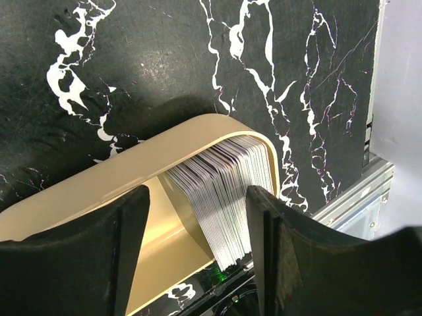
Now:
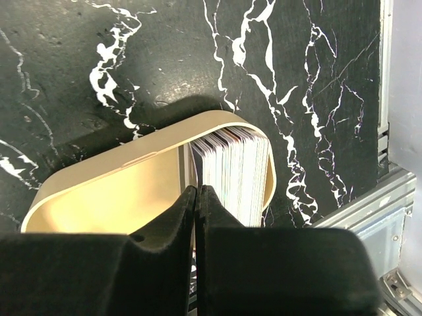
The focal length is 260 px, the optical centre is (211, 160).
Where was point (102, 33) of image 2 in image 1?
[61, 15]
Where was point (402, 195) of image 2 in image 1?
[380, 184]
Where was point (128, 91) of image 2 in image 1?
[102, 94]
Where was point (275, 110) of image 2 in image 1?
[273, 109]
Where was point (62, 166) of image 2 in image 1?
[18, 198]
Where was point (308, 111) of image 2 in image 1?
[305, 108]
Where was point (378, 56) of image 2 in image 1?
[374, 47]
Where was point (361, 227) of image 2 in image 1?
[344, 219]
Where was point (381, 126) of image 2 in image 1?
[367, 118]
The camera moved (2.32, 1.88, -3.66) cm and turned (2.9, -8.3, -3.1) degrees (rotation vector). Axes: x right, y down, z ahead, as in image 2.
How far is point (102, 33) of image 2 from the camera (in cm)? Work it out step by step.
Same point in image 1: (61, 15)
Lens distortion: small
Without the rotation = (61, 15) rotated by (-2.9, 8.3, 3.1) degrees = (117, 34)
Disparity in x = 117 - 102 = 15 px
Pixels from centre = 117 - 211 = -94 px
Depth = (focal length · move right - pixels from centre · move ahead) / disparity = (260 · 2.32 - (-94) · (-3.66)) / 15 = (603.2 - 344.04) / 15 = 259.16 / 15 = 17.3 cm
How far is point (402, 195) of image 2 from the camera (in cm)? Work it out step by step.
Same point in image 1: (380, 184)
Lens distortion: small
Without the rotation = (380, 184) rotated by (-2.9, 8.3, 3.1) degrees = (439, 212)
Disparity in x = 439 - 402 = 37 px
Pixels from centre = 439 - 211 = 228 px
Depth = (focal length · move right - pixels from centre · move ahead) / disparity = (260 · 2.32 - 228 · (-3.66)) / 37 = (603.2 - (-834.48)) / 37 = 1437.68 / 37 = 38.9 cm
